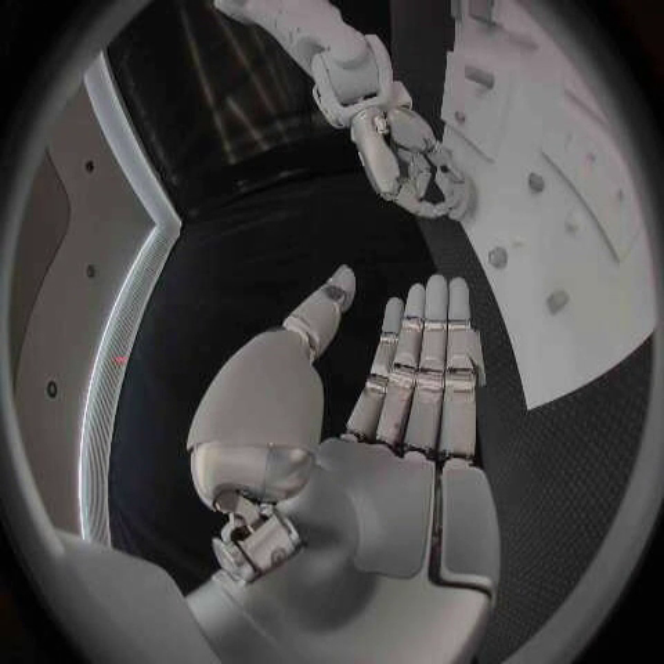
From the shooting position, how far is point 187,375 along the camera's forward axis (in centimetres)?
68.2

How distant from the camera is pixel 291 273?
2.752 ft

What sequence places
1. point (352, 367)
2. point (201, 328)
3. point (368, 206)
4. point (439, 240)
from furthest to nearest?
1. point (368, 206)
2. point (201, 328)
3. point (352, 367)
4. point (439, 240)

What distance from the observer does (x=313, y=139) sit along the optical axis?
3.257 ft

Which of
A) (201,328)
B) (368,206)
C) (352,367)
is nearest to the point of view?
(352,367)

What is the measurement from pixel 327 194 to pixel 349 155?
0.305 m

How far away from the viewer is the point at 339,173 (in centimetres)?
118.8

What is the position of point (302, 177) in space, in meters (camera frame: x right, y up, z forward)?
(-0.240, 0.914, 1.195)

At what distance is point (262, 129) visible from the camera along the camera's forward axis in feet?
2.978

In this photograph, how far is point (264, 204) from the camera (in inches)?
45.26

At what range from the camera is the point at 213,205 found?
1.251 m

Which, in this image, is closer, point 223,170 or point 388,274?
point 388,274

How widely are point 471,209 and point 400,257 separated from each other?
1.964ft

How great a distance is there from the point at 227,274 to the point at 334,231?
1.978 ft

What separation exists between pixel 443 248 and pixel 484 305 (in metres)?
0.161

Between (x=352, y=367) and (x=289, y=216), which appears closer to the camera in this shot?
(x=352, y=367)

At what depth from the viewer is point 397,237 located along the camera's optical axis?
0.865m

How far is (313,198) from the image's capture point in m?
1.091

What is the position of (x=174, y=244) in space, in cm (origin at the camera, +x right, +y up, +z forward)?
(-134.7, 59.2, 116.7)

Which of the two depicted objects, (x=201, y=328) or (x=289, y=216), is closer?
(x=201, y=328)

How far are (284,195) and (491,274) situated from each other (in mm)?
1314

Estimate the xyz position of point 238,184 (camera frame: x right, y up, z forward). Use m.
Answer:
(-0.749, 0.919, 1.173)

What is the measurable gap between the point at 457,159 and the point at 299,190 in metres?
1.183
